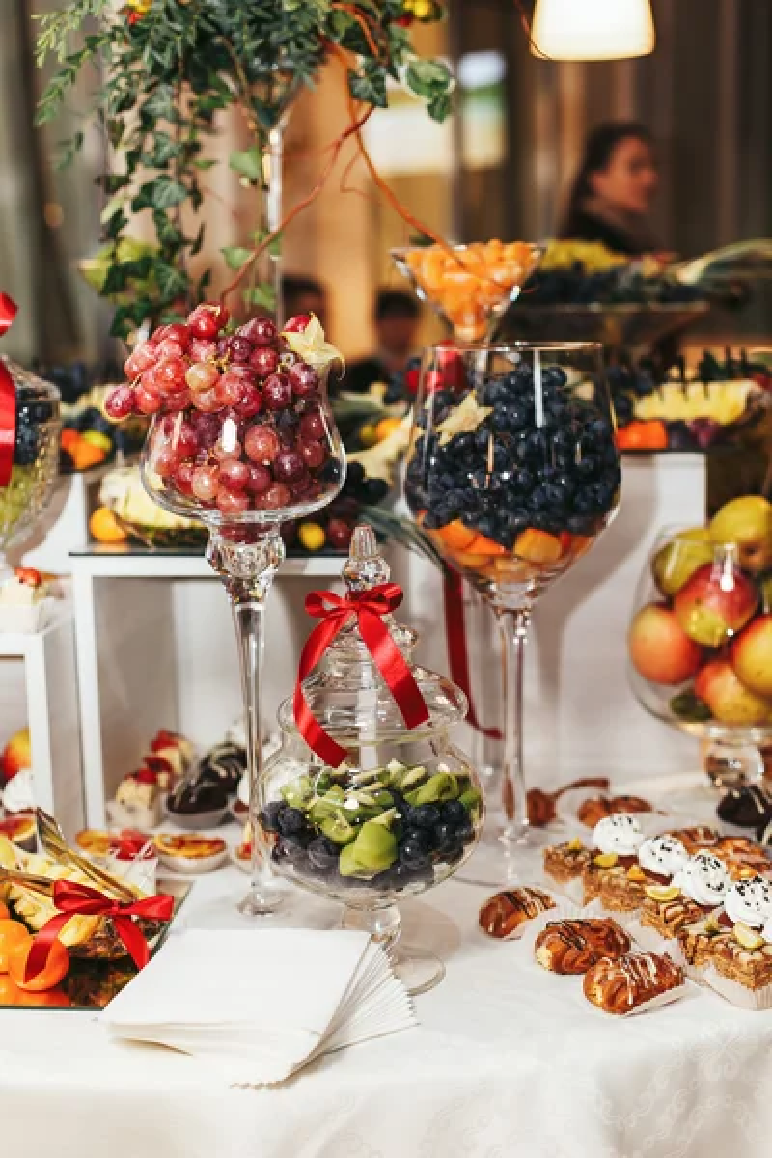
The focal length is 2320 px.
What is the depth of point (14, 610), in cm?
191.1
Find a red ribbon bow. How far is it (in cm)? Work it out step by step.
Location: (377, 649)
Edge pixels: (336, 767), (365, 591)
Size in pixels = sqrt((365 - 336)**2 + (767 - 591)**2) = 178 px
Actual size ~ 12.4 cm
Distance = focal length * actual size / size in pixels = 2320 * 12.4 / 178 = 161.6 cm
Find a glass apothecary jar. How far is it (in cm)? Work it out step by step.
Location: (373, 784)
Edge pixels: (358, 529), (412, 989)
Size in pixels = sqrt((412 - 358)**2 + (989 - 529)**2) = 463 px
Actual size ~ 32.0 cm
Distance = focal length * actual size / size in pixels = 2320 * 32.0 / 463 = 160.3 cm
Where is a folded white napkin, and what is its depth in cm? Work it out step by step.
Location: (261, 998)
Edge pixels: (103, 1014), (404, 991)
Size in pixels = sqrt((404 - 103)**2 + (1014 - 991)**2) = 302 px
Actual size ~ 20.3 cm
Distance = focal length * actual size / size in pixels = 2320 * 20.3 / 302 = 155.9 cm
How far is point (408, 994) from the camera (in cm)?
162.1
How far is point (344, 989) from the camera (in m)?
1.557
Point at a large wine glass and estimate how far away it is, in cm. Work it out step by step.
Location: (240, 473)
Edge pixels: (217, 305), (269, 908)
Size in pixels = sqrt((269 - 217)**2 + (908 - 305)**2) = 605 px
Actual size ~ 43.2 cm
Distance = focal length * actual size / size in pixels = 2320 * 43.2 / 605 = 165.7 cm
